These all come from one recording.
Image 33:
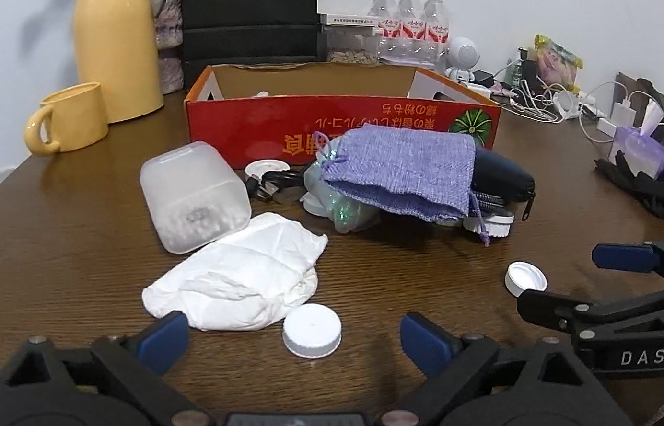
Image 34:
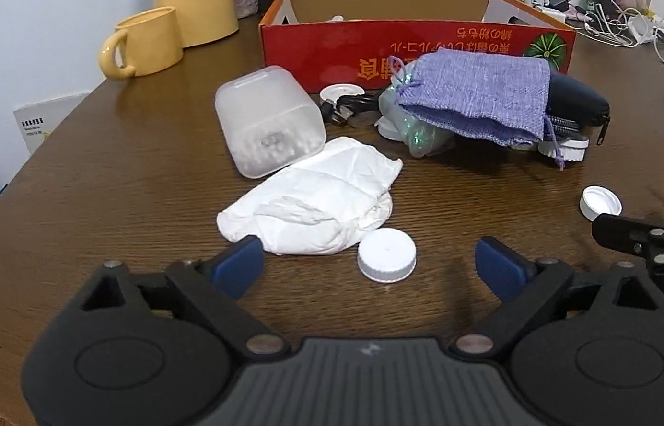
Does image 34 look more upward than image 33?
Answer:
No.
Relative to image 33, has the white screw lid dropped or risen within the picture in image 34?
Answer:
Risen.
